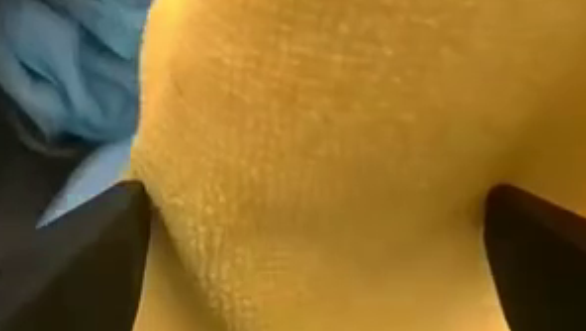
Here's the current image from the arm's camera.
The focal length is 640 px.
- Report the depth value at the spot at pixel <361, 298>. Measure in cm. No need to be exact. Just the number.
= 11
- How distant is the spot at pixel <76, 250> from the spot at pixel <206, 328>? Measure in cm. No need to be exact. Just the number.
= 4
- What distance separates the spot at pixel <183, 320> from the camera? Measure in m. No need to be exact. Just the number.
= 0.11
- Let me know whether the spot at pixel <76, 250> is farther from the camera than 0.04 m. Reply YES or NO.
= YES
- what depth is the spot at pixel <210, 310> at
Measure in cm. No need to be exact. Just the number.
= 11
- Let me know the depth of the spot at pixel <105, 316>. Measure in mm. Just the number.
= 85
